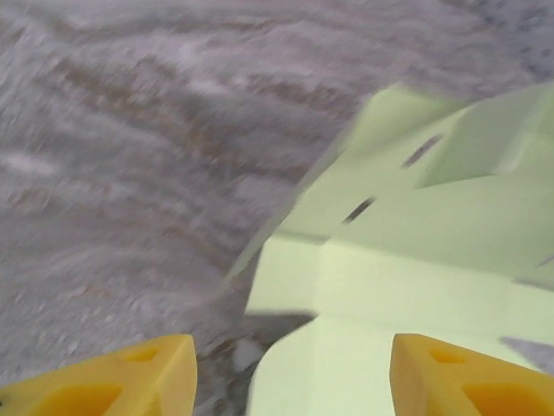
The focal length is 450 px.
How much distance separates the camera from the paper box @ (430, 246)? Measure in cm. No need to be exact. 25 centimeters
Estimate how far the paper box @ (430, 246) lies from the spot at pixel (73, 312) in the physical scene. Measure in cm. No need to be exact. 20 centimeters
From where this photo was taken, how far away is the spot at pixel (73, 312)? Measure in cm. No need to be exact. 25 centimeters
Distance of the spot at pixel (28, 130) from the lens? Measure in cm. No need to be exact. 29 centimeters
